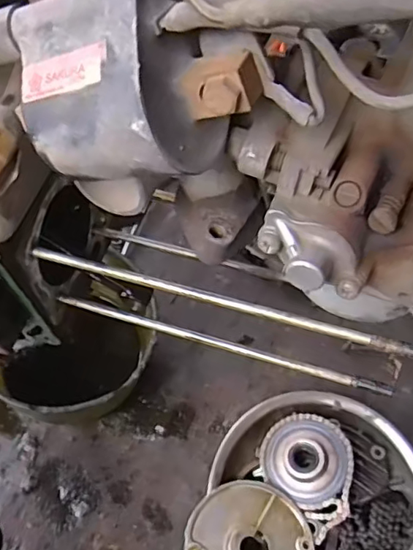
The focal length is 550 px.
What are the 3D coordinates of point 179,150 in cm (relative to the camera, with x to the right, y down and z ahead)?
(-0.6, -2.9, 13.0)

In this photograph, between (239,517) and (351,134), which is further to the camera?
(239,517)

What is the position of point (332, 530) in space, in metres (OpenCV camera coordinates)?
(0.116, 0.237, 0.502)

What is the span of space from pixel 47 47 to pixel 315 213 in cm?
7.7

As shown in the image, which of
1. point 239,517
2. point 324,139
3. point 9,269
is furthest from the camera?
point 239,517

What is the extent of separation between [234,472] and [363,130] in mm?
439

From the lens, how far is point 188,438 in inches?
22.01

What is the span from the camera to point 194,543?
1.527 ft

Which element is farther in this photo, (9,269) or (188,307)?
(188,307)

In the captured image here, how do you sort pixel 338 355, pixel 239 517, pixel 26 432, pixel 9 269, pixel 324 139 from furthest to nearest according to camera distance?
1. pixel 338 355
2. pixel 26 432
3. pixel 239 517
4. pixel 9 269
5. pixel 324 139

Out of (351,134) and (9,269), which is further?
(9,269)

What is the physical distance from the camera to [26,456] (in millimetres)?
529

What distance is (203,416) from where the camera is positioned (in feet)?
1.89

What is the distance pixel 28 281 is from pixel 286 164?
180mm

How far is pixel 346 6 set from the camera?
0.279ft

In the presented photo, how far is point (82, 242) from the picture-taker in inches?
13.28

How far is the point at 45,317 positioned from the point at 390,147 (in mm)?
216

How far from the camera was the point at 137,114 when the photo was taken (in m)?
0.12

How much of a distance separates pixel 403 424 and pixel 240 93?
1.859 feet

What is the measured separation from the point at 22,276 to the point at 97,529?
0.33 metres

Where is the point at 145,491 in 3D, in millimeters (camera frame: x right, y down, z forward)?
(-60, 212, 528)

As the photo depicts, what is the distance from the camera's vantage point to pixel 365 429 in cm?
56.9

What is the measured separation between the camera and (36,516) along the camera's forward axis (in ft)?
1.66
